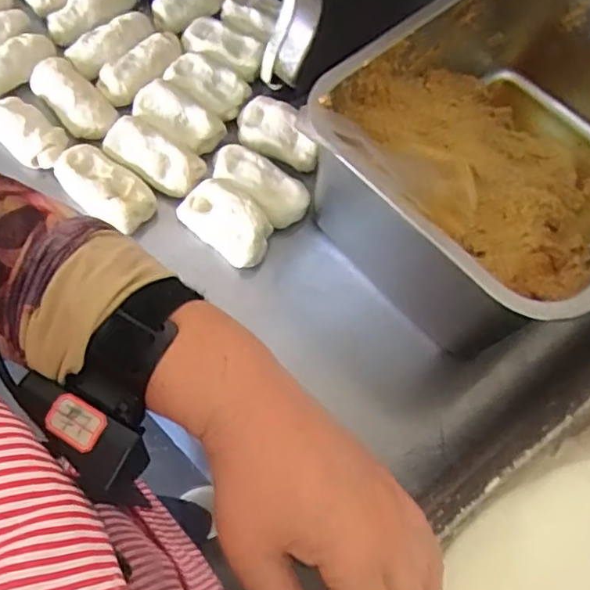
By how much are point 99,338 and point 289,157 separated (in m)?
0.412

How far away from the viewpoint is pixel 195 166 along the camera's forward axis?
1.976ft

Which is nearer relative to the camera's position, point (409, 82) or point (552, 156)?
point (409, 82)

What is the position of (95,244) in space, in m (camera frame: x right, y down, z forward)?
(-0.099, -0.024, 0.285)

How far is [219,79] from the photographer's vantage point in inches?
25.46

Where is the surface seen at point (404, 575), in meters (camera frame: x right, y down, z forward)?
(0.046, 0.123, 0.263)

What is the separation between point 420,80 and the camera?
0.591m

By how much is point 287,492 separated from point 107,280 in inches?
5.00

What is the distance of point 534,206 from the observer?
55.6cm

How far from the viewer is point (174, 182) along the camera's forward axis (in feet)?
1.971

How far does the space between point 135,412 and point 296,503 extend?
3.54 inches

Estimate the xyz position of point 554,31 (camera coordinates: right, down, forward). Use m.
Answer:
(0.262, -0.270, 0.691)

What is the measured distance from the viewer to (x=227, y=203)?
587mm

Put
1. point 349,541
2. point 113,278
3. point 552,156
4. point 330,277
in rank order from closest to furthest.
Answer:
point 349,541 → point 113,278 → point 330,277 → point 552,156

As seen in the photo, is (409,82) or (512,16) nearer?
(409,82)

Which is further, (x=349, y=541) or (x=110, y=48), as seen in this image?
(x=110, y=48)

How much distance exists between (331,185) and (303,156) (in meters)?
0.062

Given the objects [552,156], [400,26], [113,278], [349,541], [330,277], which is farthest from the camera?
[552,156]

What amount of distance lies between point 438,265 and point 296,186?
0.520 feet

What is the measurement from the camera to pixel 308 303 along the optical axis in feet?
1.982

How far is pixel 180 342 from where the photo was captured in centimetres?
26.7

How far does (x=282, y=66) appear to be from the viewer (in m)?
0.646

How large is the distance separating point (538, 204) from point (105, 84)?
0.447 meters
